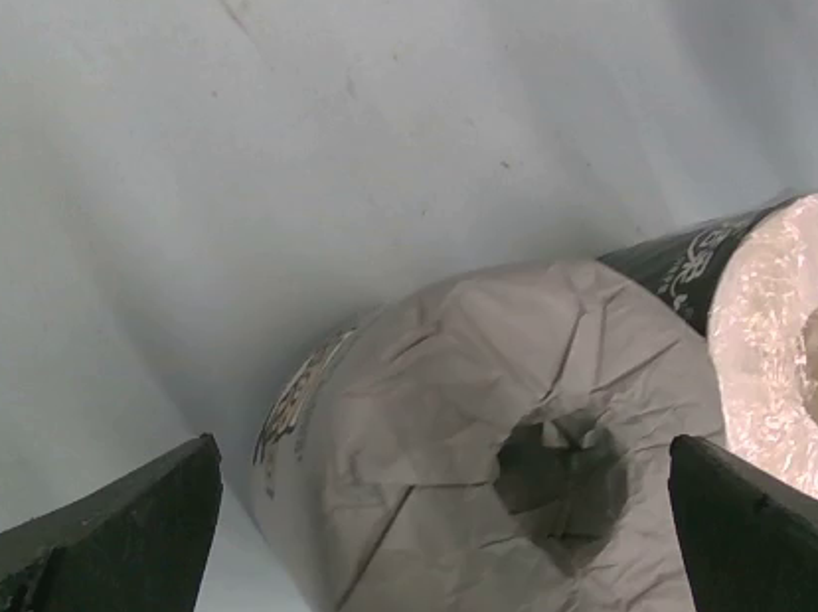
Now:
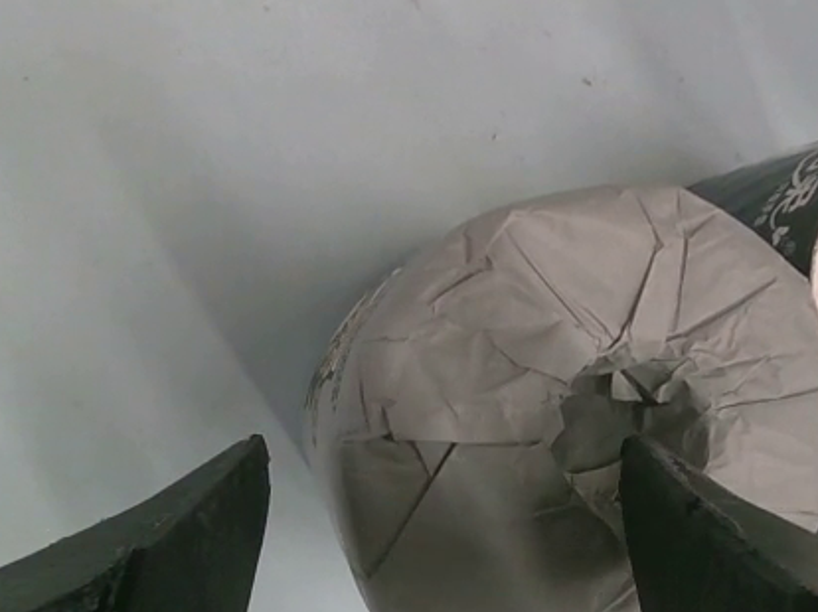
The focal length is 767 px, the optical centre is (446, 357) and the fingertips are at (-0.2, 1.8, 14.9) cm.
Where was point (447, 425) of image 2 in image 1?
[407, 470]
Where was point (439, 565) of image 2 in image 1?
[400, 596]
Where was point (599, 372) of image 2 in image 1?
[533, 421]
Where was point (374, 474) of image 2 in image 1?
[341, 516]
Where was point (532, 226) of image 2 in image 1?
[476, 294]
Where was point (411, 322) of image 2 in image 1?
[373, 379]
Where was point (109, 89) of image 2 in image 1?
[60, 163]
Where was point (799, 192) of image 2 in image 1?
[694, 265]
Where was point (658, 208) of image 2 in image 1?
[581, 280]
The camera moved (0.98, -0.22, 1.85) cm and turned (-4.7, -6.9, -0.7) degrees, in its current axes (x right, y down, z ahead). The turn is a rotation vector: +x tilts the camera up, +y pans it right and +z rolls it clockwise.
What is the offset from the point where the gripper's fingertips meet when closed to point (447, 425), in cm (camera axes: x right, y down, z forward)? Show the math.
Match in image 1: (407, 470)
Lens distortion: small
With the camera's turn undone = (407, 470) rotated by (4.7, 6.9, 0.7) degrees = (498, 406)
Disparity in x = 498 - 447 = 51 px
Pixels from centre = 498 - 446 = 52 px
Depth = (focal length * move right - pixels from centre * move ahead) / disparity = (767 * 0.98 - 52 * 1.85) / 51 = (751.66 - 96.2) / 51 = 655.46 / 51 = 12.9 cm
Right of the camera = (x - centre x) * depth / focal length = (447 - 446) * 12.9 / 767 = 0.0 cm
Down from the camera = (y - centre y) * depth / focal length = (425 - 357) * 12.9 / 767 = 1.1 cm
From the fingertips = (right, down, depth) - fingertips = (0.0, 1.1, 12.9) - (-0.2, 1.8, 14.9) = (0.2, -0.7, -2.0) cm
Would closing now pinch that exact spot? no
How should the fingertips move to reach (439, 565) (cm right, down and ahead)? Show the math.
Match in image 1: (400, 596)
Lens distortion: small
With the camera's turn undone = (400, 596) rotated by (4.7, 6.9, 0.7) degrees = (490, 528)
Disparity in x = 490 - 439 = 51 px
Pixels from centre = 490 - 446 = 44 px
Depth = (focal length * move right - pixels from centre * move ahead) / disparity = (767 * 0.98 - 44 * 1.85) / 51 = (751.66 - 81.4) / 51 = 670.26 / 51 = 13.1 cm
Right of the camera = (x - centre x) * depth / focal length = (439 - 446) * 13.1 / 767 = -0.1 cm
Down from the camera = (y - centre y) * depth / focal length = (565 - 357) * 13.1 / 767 = 3.6 cm
From the fingertips = (right, down, depth) - fingertips = (-0.1, 3.6, 13.1) - (-0.2, 1.8, 14.9) = (0.1, 1.8, -1.8) cm
Would closing now pinch that exact spot? maybe
